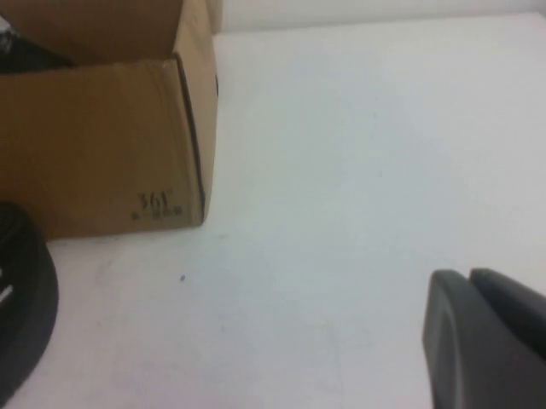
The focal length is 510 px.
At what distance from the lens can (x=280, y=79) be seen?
1.873 feet

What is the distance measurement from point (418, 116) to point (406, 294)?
0.230 meters

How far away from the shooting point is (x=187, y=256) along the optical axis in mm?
350

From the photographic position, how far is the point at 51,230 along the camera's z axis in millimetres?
369

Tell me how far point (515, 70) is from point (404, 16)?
0.721 feet

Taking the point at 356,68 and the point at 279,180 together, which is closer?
the point at 279,180

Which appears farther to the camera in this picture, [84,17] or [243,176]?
[84,17]

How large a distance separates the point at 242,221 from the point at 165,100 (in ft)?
0.353

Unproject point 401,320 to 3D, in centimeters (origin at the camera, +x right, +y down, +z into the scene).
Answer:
(7.8, 6.3, 29.5)

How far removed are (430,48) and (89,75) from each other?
17.65 inches

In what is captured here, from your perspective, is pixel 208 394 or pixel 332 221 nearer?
pixel 208 394

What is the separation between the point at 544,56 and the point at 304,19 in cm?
30.6

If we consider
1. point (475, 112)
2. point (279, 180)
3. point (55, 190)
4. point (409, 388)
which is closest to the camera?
point (409, 388)

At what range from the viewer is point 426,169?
0.414 m

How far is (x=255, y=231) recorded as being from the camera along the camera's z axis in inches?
14.39

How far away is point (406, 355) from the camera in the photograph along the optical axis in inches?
10.87

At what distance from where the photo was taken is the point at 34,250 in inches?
12.84

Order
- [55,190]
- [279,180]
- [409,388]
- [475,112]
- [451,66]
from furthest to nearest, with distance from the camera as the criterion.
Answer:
1. [451,66]
2. [475,112]
3. [279,180]
4. [55,190]
5. [409,388]

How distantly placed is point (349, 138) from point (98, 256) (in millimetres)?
237

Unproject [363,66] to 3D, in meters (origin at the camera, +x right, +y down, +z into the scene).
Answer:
(0.110, -0.164, 0.585)

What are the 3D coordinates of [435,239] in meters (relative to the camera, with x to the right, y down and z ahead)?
(0.115, 0.019, 0.348)

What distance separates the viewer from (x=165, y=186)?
0.352 meters

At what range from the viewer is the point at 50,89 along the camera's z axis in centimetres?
30.4
